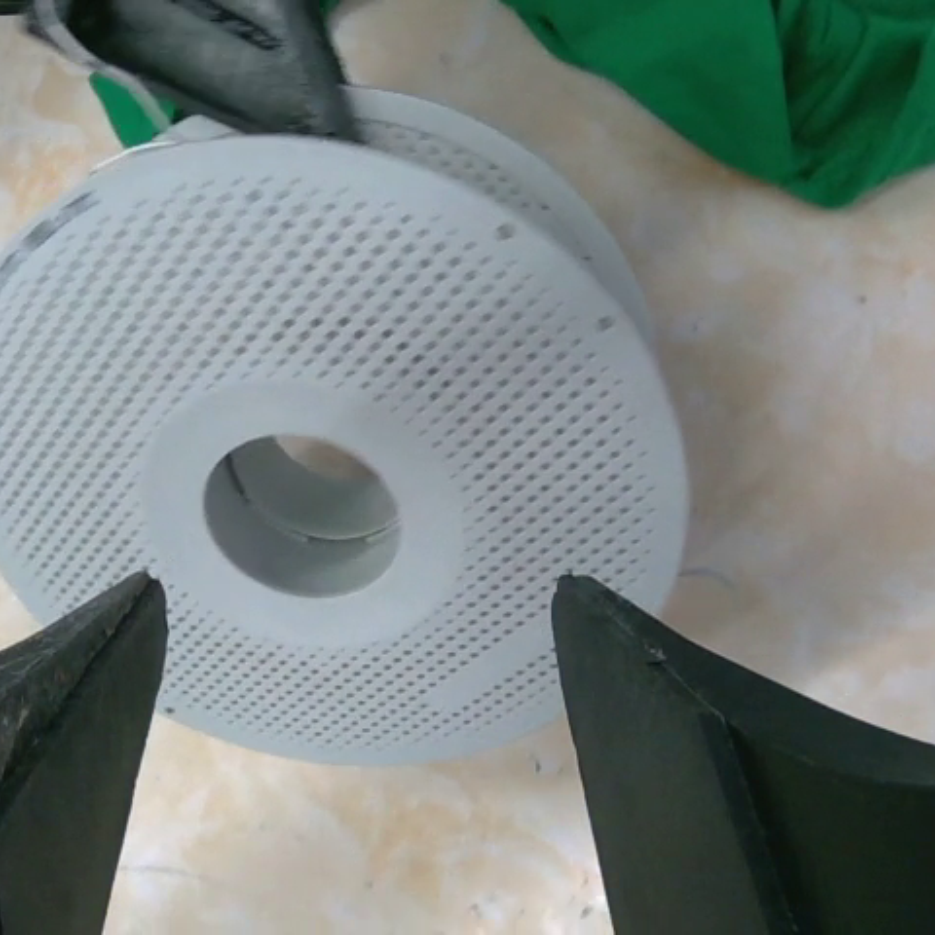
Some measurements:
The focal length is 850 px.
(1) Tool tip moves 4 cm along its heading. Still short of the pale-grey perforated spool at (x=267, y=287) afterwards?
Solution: Yes
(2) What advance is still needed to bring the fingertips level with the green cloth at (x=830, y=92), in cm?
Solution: Around 19.9 cm
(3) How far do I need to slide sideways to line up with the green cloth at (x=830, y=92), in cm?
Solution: 15.4 cm to the right
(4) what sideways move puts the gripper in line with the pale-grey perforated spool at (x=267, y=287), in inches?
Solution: 0.9 in to the left
